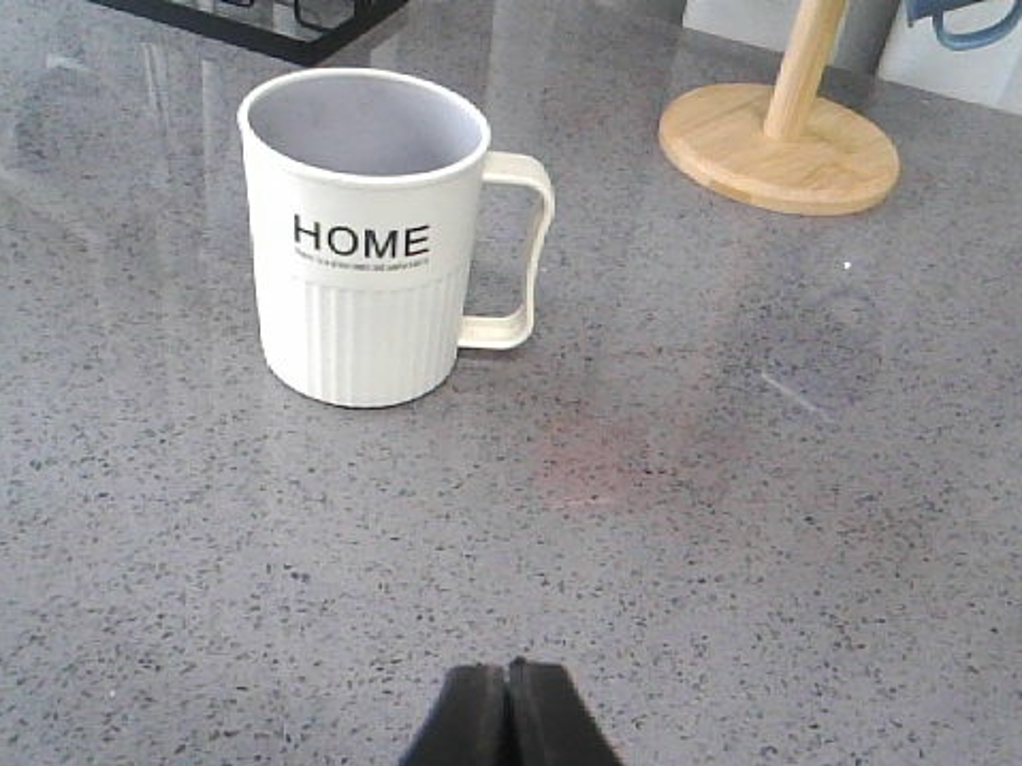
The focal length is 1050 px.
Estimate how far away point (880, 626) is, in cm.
34.6
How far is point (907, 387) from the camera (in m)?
0.449
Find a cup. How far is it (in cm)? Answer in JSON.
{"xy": [370, 161], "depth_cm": 41.0}
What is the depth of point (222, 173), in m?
0.492
